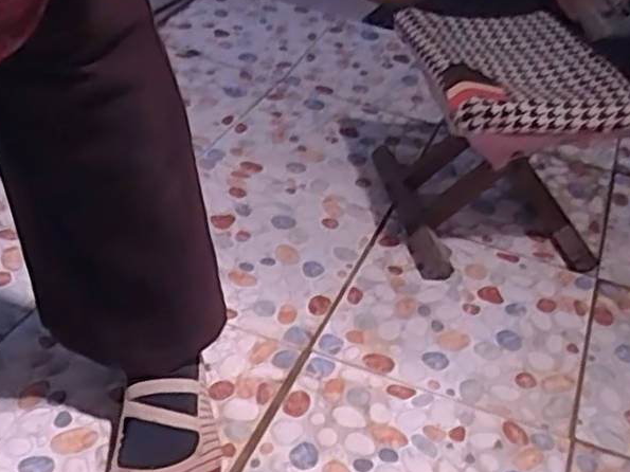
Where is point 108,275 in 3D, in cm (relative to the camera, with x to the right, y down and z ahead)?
(-16.5, 3.2, 60.3)

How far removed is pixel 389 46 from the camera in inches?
60.96

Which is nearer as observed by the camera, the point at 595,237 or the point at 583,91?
the point at 583,91

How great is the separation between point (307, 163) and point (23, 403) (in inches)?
23.30

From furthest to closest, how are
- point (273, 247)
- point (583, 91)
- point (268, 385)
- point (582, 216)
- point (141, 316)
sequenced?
point (582, 216)
point (273, 247)
point (583, 91)
point (268, 385)
point (141, 316)

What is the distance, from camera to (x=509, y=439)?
783 millimetres

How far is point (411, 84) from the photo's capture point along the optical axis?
1.456 metres

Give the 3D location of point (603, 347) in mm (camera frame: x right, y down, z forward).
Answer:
(361, 140, 909)

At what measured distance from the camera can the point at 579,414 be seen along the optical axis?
819mm

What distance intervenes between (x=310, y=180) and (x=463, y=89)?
352 millimetres

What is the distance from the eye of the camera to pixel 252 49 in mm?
1512

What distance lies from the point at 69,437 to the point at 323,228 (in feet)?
1.520

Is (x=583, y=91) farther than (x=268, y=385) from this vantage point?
Yes

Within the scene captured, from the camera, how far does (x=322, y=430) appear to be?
0.774 m

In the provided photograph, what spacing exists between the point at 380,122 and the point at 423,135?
0.282ft

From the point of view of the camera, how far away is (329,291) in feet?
3.153

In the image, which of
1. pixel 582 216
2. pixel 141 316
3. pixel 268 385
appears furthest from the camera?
pixel 582 216

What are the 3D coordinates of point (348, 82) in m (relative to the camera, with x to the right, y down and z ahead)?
(0.066, -0.293, 1.444)

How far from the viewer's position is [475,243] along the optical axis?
1.050 m

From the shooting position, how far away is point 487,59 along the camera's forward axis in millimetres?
999

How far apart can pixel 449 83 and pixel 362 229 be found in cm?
25.2

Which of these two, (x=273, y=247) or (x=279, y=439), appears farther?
(x=273, y=247)

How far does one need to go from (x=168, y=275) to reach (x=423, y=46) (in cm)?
53.0
